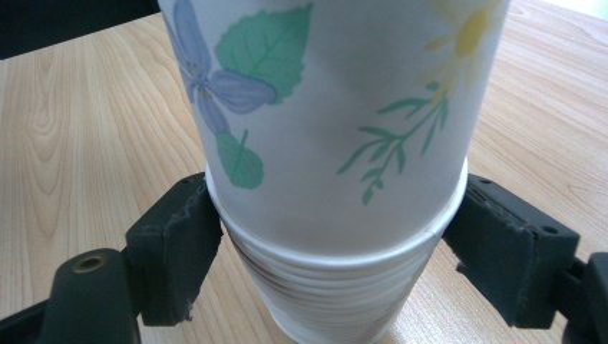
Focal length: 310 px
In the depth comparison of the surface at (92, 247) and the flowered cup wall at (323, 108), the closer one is the flowered cup wall at (323, 108).
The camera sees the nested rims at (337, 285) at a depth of 6.4 centimetres.
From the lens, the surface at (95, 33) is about 38.6 centimetres away.
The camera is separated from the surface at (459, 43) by 3.5 centimetres.
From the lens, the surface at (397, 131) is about 4.1 centimetres away.
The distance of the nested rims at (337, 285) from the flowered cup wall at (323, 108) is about 4.1 centimetres.
